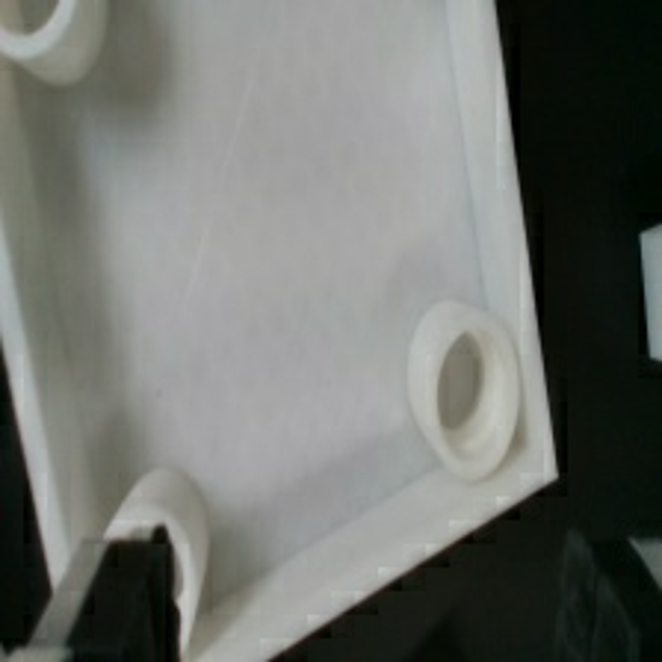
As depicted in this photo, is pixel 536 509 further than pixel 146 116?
Yes

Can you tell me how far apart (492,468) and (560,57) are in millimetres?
97

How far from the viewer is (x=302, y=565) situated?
174 millimetres

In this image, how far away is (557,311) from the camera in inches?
7.53

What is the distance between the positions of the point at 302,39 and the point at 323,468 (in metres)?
0.091

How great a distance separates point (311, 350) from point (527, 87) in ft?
0.338

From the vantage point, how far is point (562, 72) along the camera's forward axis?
187 mm

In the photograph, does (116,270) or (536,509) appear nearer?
(116,270)

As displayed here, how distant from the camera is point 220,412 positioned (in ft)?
0.567

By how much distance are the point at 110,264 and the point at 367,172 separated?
0.095m

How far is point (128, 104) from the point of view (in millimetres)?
164

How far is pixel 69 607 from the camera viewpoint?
0.069 meters

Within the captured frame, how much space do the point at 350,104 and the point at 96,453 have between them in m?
0.116

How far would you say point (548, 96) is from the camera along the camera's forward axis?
0.186 meters

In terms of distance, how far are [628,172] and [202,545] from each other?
0.615ft

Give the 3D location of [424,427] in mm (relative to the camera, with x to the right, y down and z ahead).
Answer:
(32, 21, 170)

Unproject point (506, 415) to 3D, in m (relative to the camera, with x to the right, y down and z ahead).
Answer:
(0.060, 0.018, 0.163)

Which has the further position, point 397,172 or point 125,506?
point 397,172

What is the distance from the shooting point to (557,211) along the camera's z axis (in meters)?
0.189

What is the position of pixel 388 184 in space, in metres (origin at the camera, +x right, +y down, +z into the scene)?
(0.020, -0.030, 0.178)

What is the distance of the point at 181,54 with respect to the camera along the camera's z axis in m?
0.166
